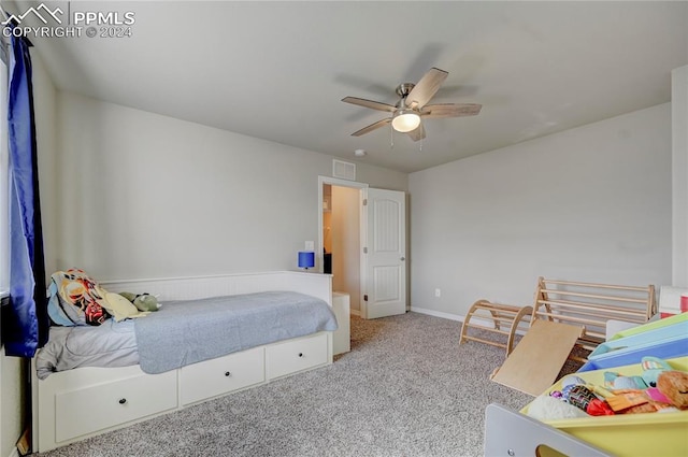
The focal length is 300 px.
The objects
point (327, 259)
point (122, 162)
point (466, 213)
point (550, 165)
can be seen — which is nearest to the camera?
point (122, 162)

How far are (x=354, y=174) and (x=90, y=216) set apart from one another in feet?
10.1

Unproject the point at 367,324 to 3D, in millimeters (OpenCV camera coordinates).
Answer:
(325, 1343, 4176)

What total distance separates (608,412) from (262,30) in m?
2.24

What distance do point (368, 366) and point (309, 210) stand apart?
203 cm

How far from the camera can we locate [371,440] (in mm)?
1727

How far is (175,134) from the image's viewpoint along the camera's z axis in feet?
9.67

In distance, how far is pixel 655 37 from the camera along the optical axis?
1.79 meters

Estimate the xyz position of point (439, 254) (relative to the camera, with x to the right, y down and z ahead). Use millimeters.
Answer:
(1493, 405, 4668)

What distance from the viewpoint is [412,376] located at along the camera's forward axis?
8.30 ft

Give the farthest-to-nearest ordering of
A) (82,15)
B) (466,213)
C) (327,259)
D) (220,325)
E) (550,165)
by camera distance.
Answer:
(327,259)
(466,213)
(550,165)
(220,325)
(82,15)

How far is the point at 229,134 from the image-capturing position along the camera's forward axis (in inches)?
129

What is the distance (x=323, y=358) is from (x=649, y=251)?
3.26 m

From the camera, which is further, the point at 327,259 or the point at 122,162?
the point at 327,259

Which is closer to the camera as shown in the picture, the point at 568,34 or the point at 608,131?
the point at 568,34

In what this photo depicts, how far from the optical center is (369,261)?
4500mm

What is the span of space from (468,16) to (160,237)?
9.79ft

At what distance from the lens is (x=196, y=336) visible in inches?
83.4

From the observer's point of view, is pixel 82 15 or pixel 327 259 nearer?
pixel 82 15

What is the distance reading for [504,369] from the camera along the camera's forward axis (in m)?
2.49

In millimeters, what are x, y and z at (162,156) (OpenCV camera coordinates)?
(-1754, -697, 2879)

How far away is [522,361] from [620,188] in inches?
80.4

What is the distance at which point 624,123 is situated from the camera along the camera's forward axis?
116 inches
